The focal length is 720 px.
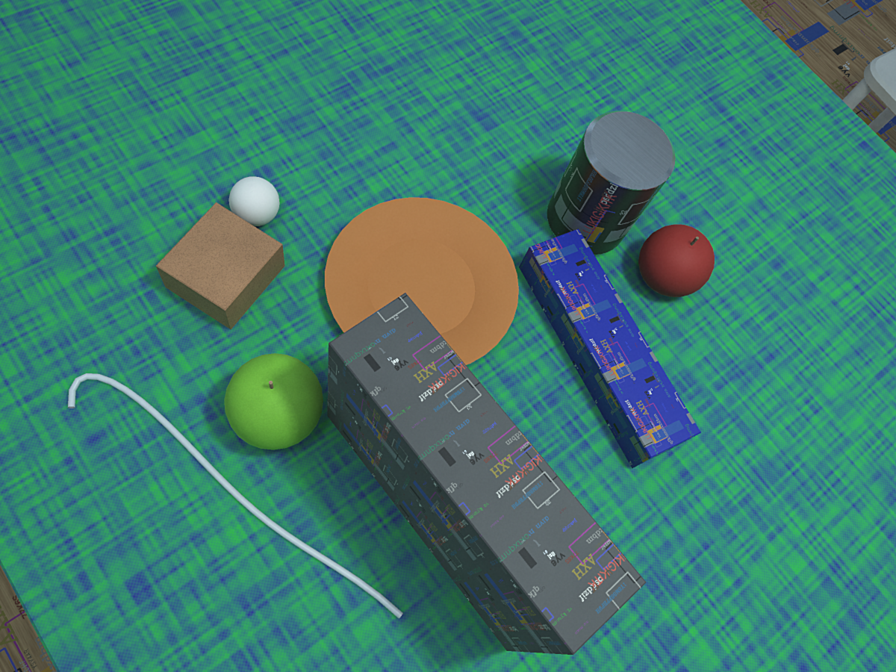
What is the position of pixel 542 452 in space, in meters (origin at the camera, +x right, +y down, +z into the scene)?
(0.074, 0.091, 0.564)

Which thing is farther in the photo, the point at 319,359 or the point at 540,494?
the point at 319,359

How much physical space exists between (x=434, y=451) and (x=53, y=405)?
0.303 metres

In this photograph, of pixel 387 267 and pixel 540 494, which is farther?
pixel 387 267

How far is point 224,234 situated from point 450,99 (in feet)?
0.864

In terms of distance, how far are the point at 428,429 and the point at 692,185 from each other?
427mm

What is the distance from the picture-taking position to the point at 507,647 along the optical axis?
0.495 metres

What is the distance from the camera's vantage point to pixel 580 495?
55.6cm

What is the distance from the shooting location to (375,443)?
46.6cm

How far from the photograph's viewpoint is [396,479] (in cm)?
47.5

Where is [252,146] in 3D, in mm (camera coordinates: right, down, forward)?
(-171, -166, 630)

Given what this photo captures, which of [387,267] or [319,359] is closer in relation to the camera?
[319,359]

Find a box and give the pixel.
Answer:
(473, 485)

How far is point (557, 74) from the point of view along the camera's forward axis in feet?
2.358

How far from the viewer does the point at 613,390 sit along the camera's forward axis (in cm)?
55.3

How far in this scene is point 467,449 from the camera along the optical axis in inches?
15.78

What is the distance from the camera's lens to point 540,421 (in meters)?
0.574

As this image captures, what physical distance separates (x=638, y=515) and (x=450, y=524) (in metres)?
0.199
